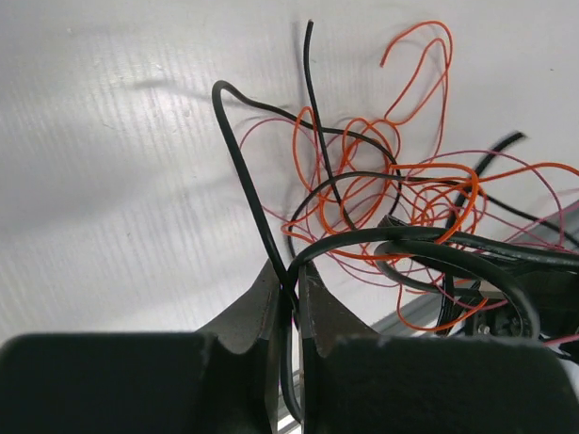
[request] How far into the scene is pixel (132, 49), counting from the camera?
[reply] 0.171 meters
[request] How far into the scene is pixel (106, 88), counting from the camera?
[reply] 0.170 meters
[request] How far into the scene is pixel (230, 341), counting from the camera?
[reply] 0.071 meters
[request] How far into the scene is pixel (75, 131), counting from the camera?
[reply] 0.168 meters
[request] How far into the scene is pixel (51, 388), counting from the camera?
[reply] 0.030 meters
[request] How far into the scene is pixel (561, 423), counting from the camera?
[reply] 0.028 meters
